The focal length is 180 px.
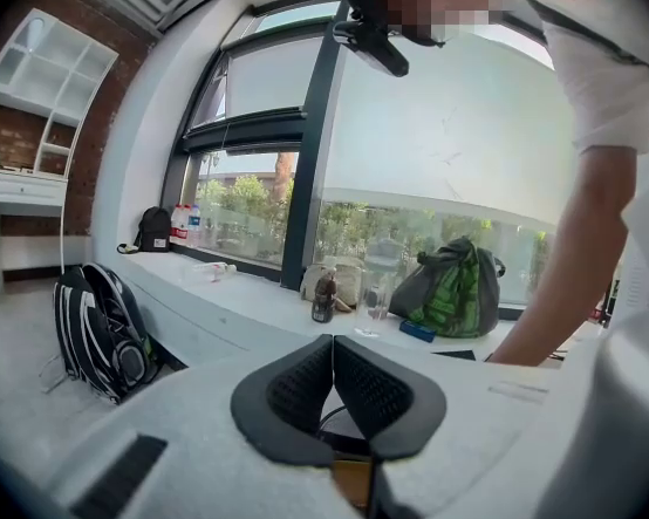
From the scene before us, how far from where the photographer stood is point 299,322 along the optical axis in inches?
16.89

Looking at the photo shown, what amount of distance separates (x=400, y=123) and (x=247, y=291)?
0.915 m

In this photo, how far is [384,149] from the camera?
633 millimetres

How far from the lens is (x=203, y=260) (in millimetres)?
836

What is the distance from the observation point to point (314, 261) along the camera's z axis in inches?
29.26

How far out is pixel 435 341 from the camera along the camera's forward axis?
0.386 metres

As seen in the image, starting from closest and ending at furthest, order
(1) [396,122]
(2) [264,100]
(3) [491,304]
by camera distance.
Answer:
1. (3) [491,304]
2. (1) [396,122]
3. (2) [264,100]

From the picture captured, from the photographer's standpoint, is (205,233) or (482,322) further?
(205,233)

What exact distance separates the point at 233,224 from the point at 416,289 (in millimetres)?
902

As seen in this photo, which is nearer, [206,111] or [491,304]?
[491,304]

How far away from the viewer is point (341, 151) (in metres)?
0.679

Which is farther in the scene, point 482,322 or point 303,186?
point 303,186

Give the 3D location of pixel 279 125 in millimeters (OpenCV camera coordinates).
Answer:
(-210, -605, 666)

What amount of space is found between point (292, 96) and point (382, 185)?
76.1cm

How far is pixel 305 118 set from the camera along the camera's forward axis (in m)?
0.619

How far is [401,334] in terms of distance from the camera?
1.383 ft

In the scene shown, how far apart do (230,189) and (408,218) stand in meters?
0.915

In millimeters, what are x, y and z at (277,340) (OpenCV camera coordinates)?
(-113, 192, 392)

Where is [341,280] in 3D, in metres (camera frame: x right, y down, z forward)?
(0.054, 0.068, 0.556)

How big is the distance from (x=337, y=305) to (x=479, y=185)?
2.443 feet

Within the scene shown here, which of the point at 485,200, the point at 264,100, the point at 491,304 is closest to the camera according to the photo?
the point at 491,304

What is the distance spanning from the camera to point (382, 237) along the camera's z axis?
2.202ft

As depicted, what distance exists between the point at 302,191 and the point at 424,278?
0.496 meters
